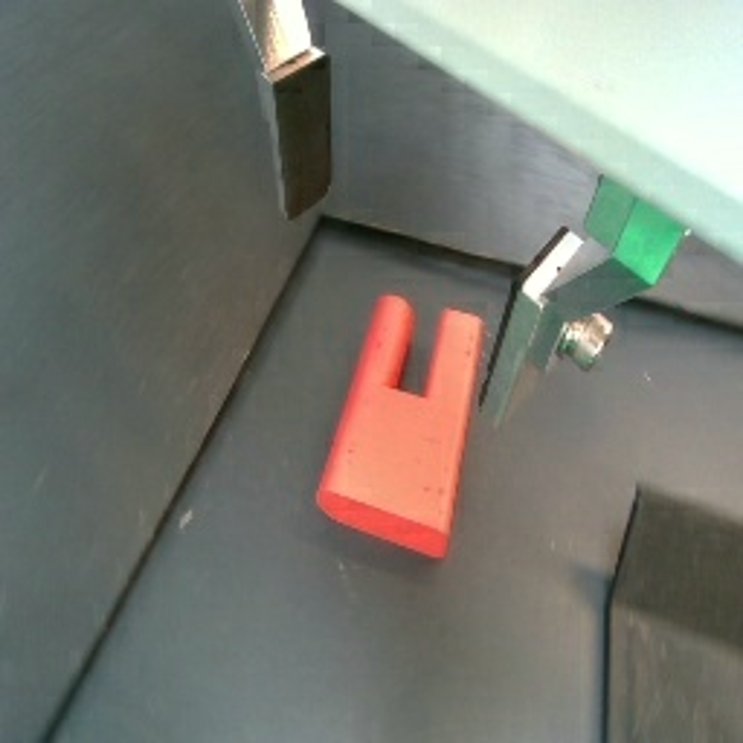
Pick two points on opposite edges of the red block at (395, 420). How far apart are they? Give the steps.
Actual size ≈ 5.7 cm
Opposite edges: (348, 409), (463, 438)
Size in pixels = √((463 − 348)² + (438 − 409)²) = 119 px
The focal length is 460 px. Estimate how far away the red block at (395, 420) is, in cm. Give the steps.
Distance from the camera = focal length × actual size ÷ size in pixels = 460 × 5.7 ÷ 119 = 22.0 cm
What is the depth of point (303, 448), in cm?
24.6
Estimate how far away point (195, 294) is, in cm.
25.2
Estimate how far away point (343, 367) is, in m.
0.27
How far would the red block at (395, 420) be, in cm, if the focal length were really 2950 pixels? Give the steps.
Distance from the camera = focal length × actual size ÷ size in pixels = 2950 × 5.7 ÷ 119 = 141.3 cm
